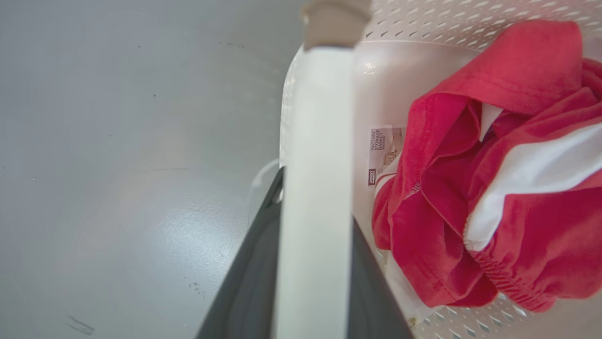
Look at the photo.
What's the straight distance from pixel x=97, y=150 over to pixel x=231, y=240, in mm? Looks like 116 millimeters.
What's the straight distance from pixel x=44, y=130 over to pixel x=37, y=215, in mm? Looks like 61 millimeters.
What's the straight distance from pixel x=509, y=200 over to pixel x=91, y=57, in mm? Looks like 250 millimeters.
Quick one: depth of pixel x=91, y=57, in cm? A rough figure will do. Around 14 centimeters.
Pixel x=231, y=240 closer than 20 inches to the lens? yes
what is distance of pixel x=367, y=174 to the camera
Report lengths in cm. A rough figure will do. It's about 18 centimeters away.
